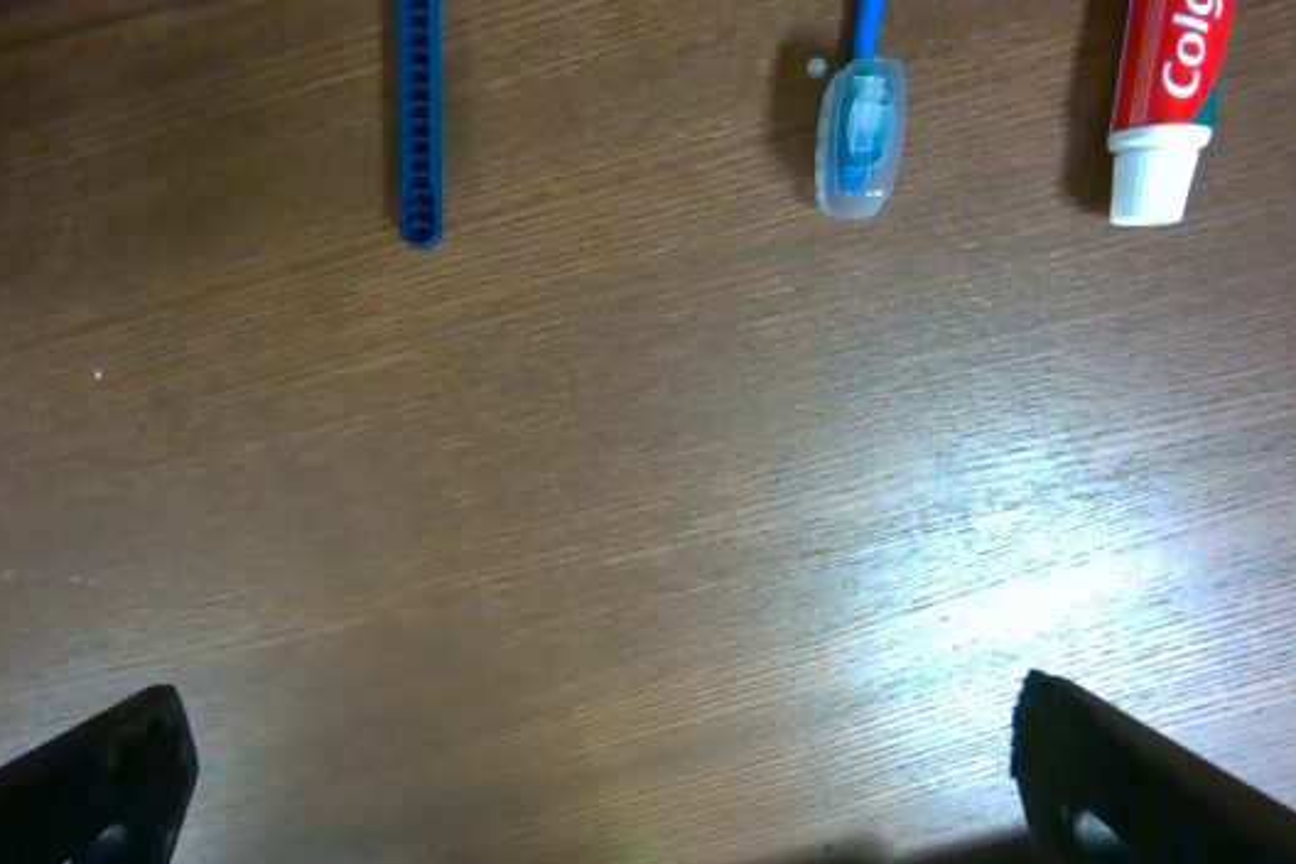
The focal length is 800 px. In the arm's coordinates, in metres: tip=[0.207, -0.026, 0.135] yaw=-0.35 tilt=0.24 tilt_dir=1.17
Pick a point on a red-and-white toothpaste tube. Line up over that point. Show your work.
Red-and-white toothpaste tube: at (1176, 96)
Going straight down, the gripper lands at: (568, 463)
Offset right in the picture ≈ 0.154 m
Offset up in the picture ≈ 0.101 m
Picture right, in the arm's axes = (cos(yaw), sin(yaw)) = (cos(-0.35), sin(-0.35)) = (0.939, -0.343)
Picture up, in the arm's axes = (-sin(yaw), cos(yaw)) = (0.343, 0.939)
Move = offset right × picture right + offset up × picture up = 0.154 × (0.939, -0.343) + 0.101 × (0.343, 0.939) = (0.179, 0.042) m
Target = tip + move = (0.207, -0.026) + (0.179, 0.042) = (0.386, 0.016) m
Distance to move = √(0.179² + 0.042²) = 0.184 m
Lined up to begin with (within 0.02 m)? 0.184 ≥ 0.02, so no
